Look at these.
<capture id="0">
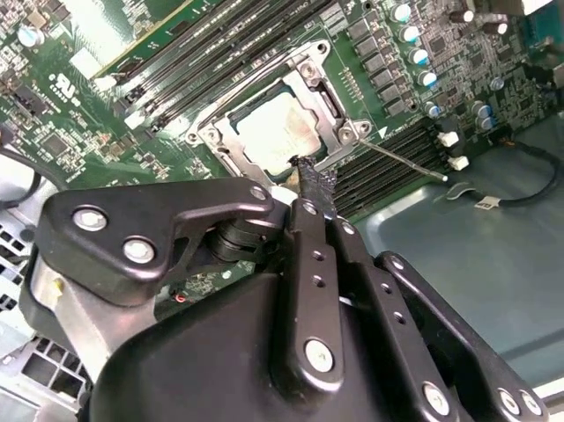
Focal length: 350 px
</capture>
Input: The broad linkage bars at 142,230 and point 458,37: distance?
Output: 0.208 meters
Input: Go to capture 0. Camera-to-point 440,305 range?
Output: 0.104 meters
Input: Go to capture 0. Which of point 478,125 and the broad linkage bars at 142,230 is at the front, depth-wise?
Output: the broad linkage bars at 142,230
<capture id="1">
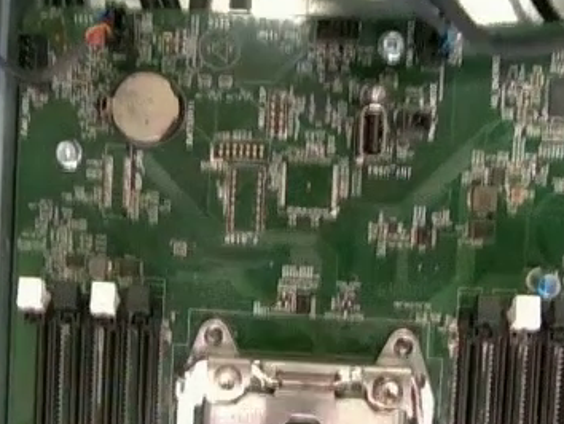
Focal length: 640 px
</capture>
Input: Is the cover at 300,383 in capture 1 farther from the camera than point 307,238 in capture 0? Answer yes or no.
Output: yes
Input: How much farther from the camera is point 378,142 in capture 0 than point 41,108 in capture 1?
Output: 0.042 meters
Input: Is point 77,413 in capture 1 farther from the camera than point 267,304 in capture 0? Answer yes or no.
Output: yes
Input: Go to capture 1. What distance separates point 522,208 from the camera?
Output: 0.187 meters
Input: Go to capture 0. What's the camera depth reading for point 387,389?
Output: 0.069 meters
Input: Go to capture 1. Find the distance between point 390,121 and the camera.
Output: 0.187 meters
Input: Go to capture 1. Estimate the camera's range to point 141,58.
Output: 0.187 meters
